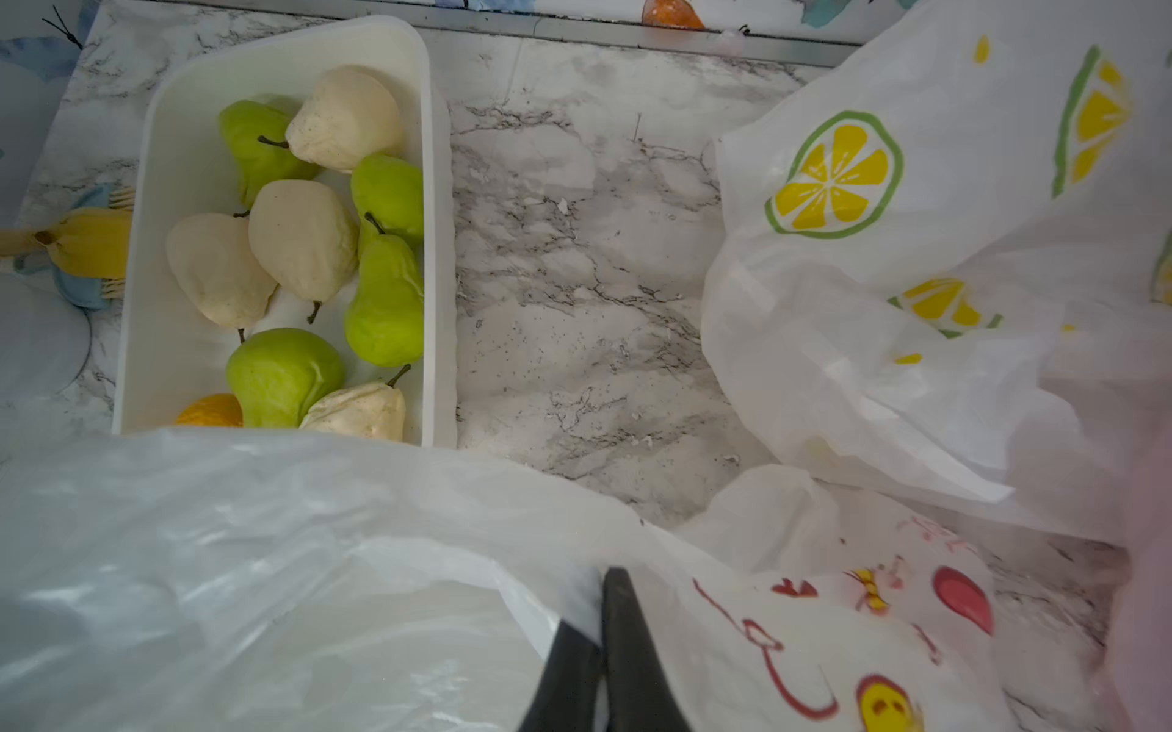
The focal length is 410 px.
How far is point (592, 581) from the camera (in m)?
0.090
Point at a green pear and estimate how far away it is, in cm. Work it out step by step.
Position in the image: (287, 367)
Edges: (245, 341), (309, 408)
Size in the image = sqrt((309 - 245)^2 + (408 - 341)^2) = 93 px
Physical size ≈ 6.3 cm
Depth = focal length * physical size / size in the image = 410 * 6.3 / 93 = 27.8 cm
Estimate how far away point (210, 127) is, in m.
0.346
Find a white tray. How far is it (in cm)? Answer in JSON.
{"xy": [177, 349], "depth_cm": 32.4}
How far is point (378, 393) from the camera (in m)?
0.285
